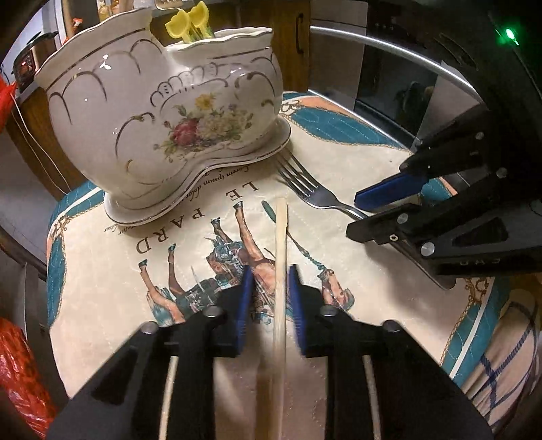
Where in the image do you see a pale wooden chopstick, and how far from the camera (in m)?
(280,264), 0.129 m

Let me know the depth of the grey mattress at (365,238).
not in this picture

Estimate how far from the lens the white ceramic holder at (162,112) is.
about 0.095 m

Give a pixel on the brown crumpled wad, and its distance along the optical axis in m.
no brown crumpled wad visible

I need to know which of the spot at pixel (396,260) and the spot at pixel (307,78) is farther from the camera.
the spot at pixel (307,78)

